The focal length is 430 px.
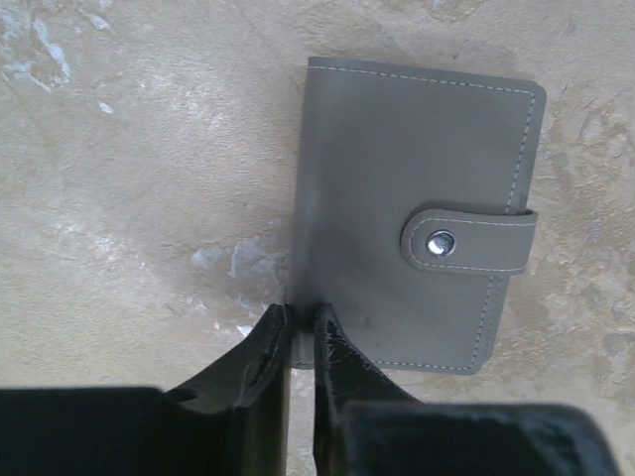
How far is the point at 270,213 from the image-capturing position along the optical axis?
0.486 feet

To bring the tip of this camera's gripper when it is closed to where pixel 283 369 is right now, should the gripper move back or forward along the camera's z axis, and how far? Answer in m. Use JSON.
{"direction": "back", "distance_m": 0.061}

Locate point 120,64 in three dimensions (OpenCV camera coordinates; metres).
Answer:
(-0.061, -0.053, 0.132)

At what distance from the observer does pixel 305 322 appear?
0.12 m

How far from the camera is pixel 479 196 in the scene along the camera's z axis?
137 millimetres

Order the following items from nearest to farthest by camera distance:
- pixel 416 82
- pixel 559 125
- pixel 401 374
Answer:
pixel 416 82 < pixel 559 125 < pixel 401 374

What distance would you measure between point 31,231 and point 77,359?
1.92 inches

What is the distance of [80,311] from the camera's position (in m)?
0.15

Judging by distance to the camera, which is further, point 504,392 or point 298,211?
point 504,392

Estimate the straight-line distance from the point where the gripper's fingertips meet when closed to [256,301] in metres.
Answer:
0.02

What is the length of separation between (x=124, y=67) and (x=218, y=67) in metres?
0.03

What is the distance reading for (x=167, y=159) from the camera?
14.0 cm

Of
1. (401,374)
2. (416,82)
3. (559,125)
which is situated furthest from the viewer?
(401,374)

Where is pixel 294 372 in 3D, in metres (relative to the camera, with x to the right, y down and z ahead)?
(-0.005, 0.031, 0.097)

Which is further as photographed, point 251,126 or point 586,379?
point 586,379

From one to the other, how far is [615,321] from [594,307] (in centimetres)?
1.3

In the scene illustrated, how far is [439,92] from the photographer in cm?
12.8

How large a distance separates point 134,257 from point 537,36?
0.510 feet

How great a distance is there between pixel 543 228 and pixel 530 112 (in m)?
0.05

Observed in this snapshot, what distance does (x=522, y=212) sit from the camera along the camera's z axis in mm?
139

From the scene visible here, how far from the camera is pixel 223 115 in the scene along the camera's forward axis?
0.14m

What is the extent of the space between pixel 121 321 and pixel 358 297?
0.280 feet

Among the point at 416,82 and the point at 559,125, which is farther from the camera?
the point at 559,125

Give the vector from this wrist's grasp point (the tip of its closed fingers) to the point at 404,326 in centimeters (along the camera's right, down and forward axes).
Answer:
(3.5, 0.5, 0.2)

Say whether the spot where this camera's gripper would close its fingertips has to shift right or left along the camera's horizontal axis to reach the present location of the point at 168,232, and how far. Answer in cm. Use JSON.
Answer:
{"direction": "left", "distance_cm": 4.7}

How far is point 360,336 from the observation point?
151mm

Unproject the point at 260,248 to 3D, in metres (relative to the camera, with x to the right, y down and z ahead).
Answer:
(-0.020, 0.004, 0.151)
